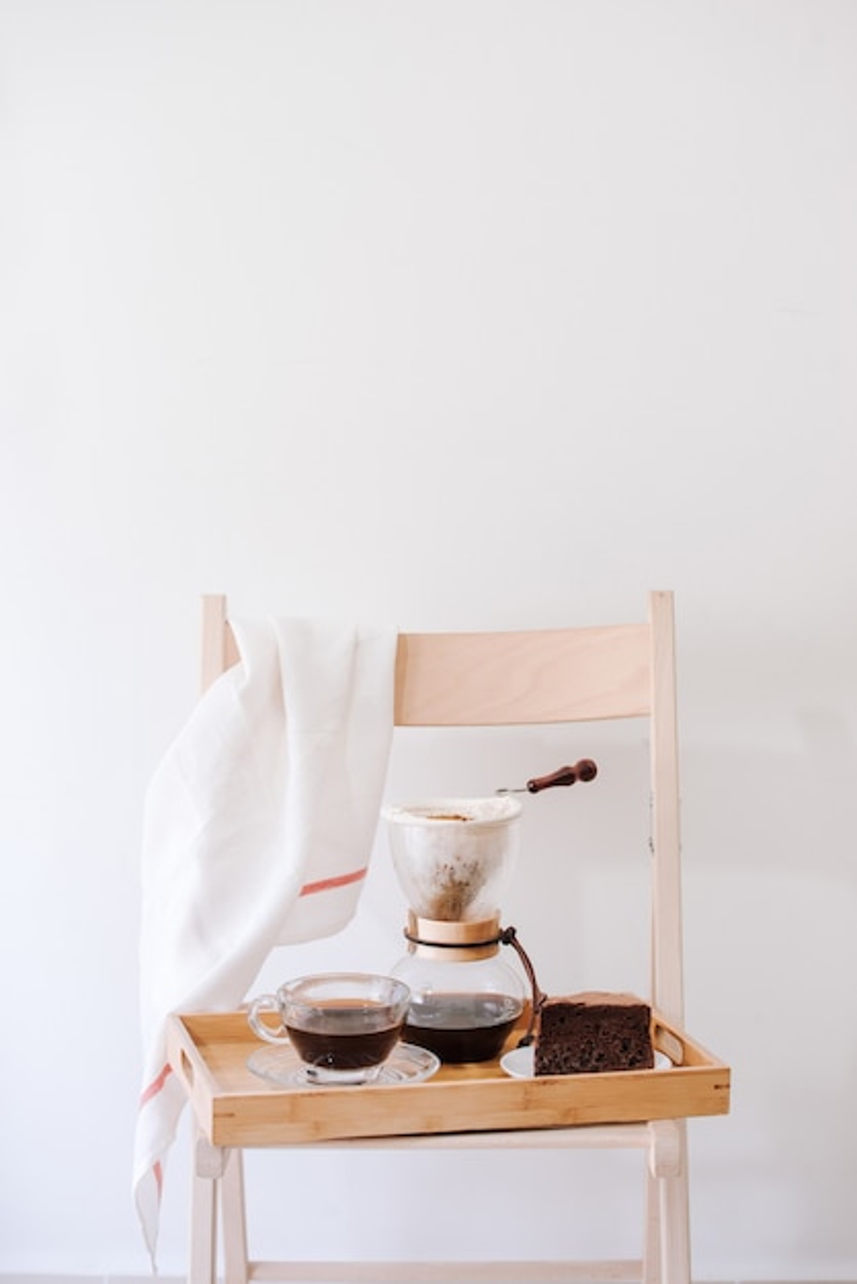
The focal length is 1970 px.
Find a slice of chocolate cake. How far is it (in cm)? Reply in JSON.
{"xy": [593, 1034], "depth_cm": 139.8}
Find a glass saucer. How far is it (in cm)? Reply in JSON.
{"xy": [302, 1073], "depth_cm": 141.0}
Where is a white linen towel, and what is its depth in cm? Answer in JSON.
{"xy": [257, 835], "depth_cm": 160.0}
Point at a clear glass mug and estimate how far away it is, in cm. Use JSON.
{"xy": [337, 1022], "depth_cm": 138.5}
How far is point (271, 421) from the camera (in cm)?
189.2
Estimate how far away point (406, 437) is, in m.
1.888
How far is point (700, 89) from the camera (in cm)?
189.8
